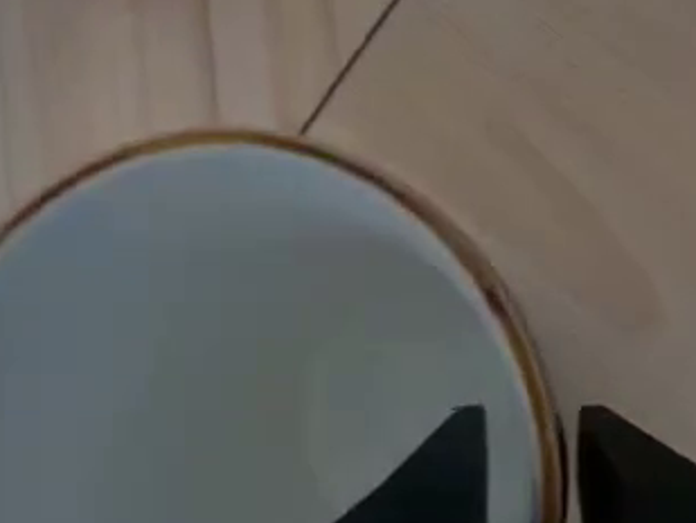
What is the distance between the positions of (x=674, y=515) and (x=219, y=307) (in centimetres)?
8.4

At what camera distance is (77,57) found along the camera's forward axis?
30.2 cm

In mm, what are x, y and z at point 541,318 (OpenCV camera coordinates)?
(51, 15, 188)

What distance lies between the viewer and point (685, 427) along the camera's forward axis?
6.73 inches

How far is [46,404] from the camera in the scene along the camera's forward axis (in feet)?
0.407

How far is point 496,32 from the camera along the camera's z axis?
201 mm

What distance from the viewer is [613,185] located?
18.5 centimetres

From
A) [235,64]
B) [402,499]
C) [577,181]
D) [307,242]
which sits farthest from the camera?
[235,64]

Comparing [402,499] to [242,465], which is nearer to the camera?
[402,499]

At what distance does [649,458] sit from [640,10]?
146 millimetres

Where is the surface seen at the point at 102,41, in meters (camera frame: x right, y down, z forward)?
(-0.089, -0.081, 0.299)

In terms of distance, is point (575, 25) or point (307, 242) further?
point (575, 25)

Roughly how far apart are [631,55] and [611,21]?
1.1cm

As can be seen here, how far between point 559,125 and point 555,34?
2.5 centimetres

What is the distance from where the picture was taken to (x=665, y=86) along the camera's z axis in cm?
18.3

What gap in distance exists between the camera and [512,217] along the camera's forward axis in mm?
194

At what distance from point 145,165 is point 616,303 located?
0.123 m

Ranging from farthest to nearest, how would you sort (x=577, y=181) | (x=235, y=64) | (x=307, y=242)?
(x=235, y=64) → (x=577, y=181) → (x=307, y=242)

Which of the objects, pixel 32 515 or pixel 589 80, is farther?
pixel 589 80

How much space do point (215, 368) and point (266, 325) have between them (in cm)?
1.2

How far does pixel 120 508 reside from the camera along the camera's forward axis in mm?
129

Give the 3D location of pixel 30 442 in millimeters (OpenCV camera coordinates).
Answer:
(-49, 29, 123)

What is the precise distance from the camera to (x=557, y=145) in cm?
19.2
